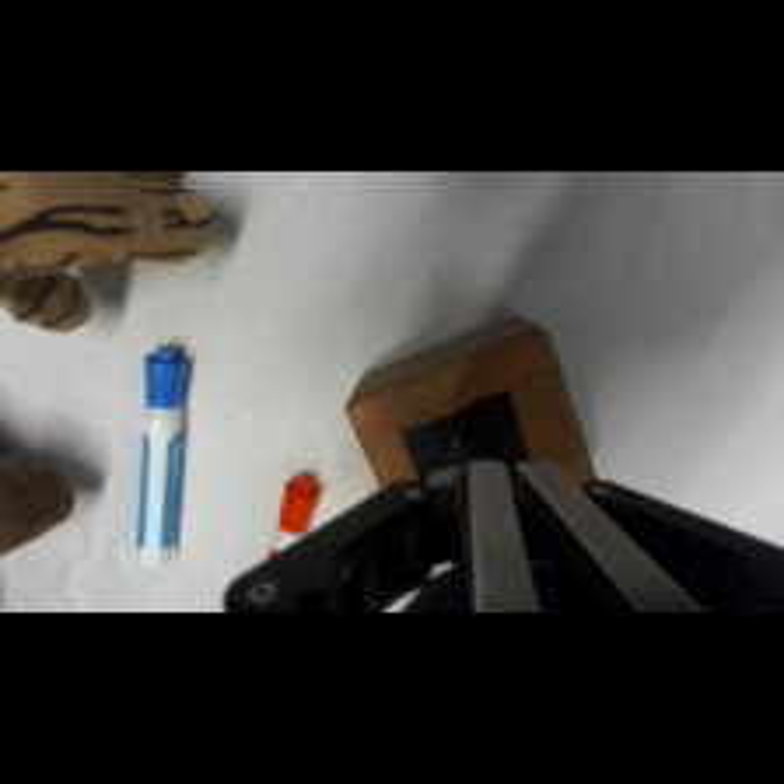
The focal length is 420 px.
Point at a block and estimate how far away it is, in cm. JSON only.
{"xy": [470, 407], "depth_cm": 17.0}
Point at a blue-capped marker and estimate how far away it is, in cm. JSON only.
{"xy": [162, 453], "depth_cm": 21.3}
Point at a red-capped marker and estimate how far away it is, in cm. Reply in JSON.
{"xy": [299, 509], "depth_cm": 21.5}
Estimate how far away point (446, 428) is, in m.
0.17
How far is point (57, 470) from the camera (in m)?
0.23
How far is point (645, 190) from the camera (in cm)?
17.9
